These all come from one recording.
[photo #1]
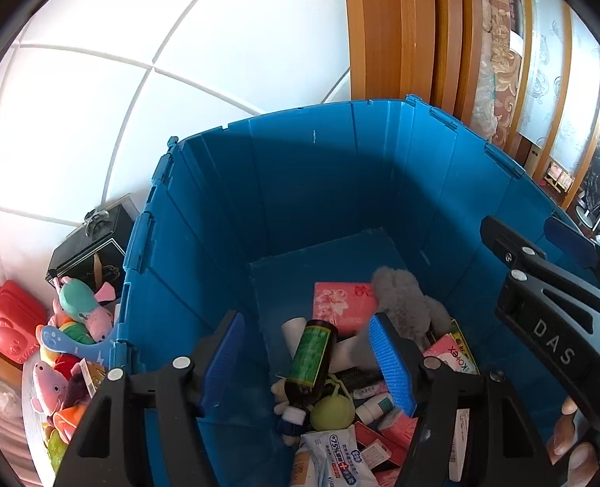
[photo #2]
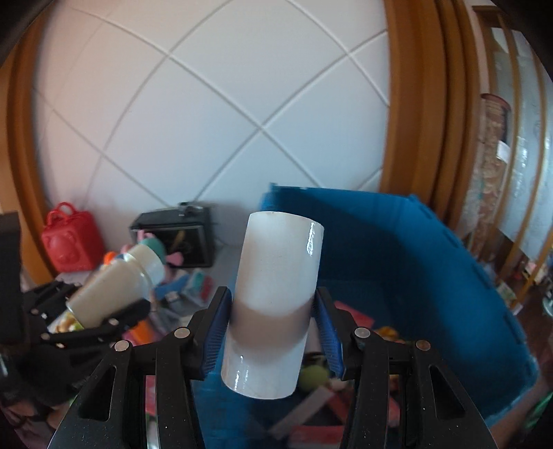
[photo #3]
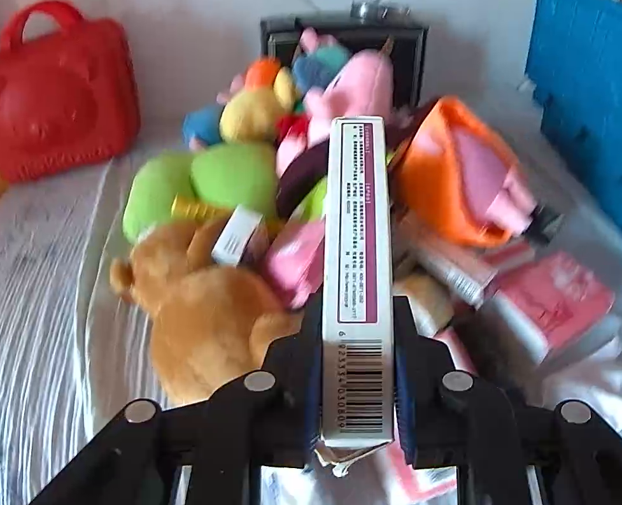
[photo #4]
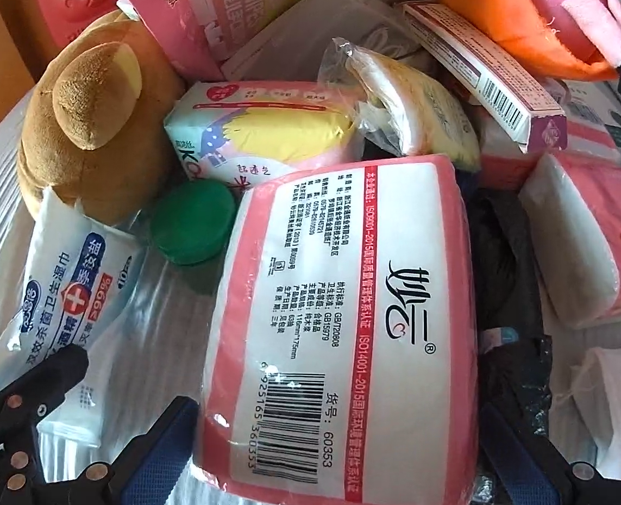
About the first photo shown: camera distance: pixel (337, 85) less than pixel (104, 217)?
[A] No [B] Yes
A
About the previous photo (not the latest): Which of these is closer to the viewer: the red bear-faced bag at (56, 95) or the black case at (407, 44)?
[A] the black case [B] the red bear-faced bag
B
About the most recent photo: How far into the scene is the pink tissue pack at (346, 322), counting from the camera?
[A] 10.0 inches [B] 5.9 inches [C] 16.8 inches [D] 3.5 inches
D
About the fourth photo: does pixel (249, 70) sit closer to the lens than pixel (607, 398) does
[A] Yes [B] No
B
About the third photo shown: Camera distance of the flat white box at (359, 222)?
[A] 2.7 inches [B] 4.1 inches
B
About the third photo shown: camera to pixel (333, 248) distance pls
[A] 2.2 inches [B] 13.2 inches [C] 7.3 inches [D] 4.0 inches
D
